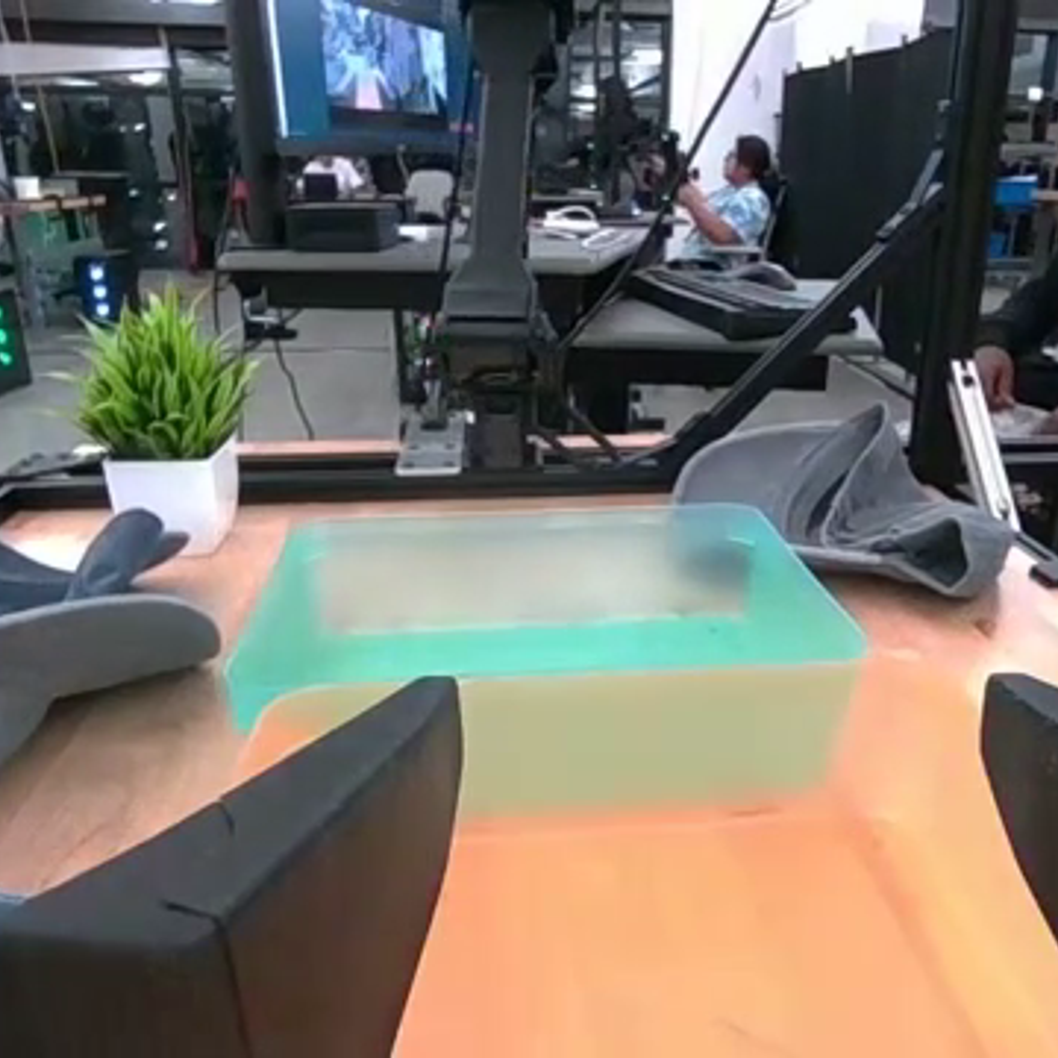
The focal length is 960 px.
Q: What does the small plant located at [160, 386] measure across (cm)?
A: About 10.9 centimetres
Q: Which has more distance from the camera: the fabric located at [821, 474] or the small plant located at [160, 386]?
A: The fabric
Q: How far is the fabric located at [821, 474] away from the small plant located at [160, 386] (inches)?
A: About 17.6 inches
